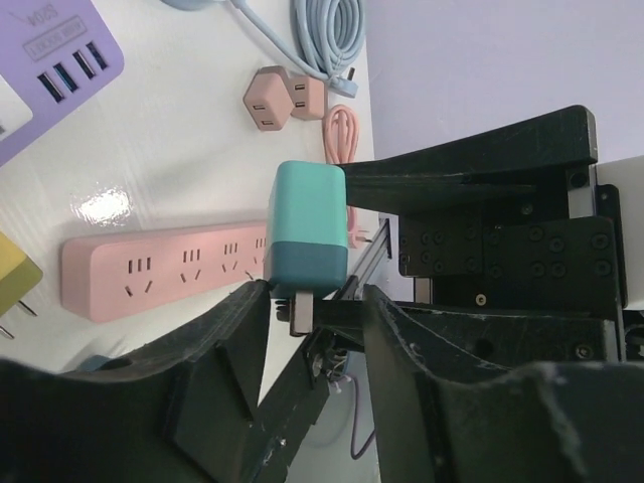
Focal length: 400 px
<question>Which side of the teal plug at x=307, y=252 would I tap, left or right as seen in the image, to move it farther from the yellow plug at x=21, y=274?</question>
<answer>Left.</answer>
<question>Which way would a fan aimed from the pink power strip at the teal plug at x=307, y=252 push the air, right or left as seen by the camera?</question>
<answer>Right.</answer>
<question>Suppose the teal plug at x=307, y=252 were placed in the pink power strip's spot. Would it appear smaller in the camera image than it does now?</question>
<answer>Yes.</answer>
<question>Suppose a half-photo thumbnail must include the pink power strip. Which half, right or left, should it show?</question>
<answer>Left.</answer>
